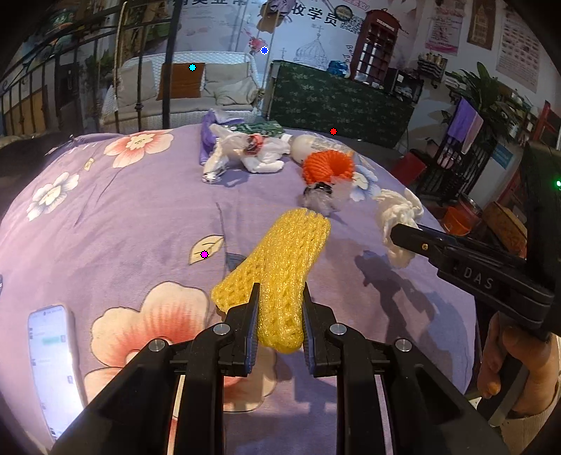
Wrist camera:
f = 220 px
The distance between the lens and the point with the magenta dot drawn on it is 206 mm.
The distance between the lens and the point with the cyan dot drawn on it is 1175 mm.
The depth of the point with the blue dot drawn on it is 1703 mm.
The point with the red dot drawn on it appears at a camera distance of 2186 mm.
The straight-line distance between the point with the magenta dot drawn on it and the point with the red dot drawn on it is 2407 mm.
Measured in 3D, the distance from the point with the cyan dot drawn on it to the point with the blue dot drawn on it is 1026 mm.
